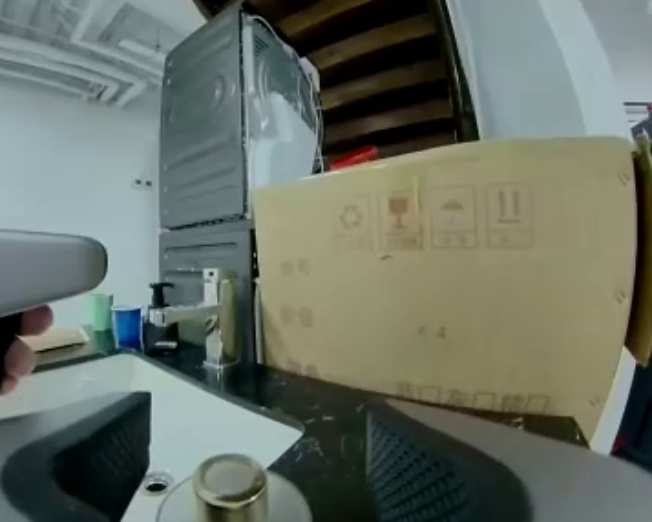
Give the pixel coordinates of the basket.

Basket not visible

Please report the distance between the lens and the gold cap. A rough figure will do. Say it as you would aloud.

Eight centimetres

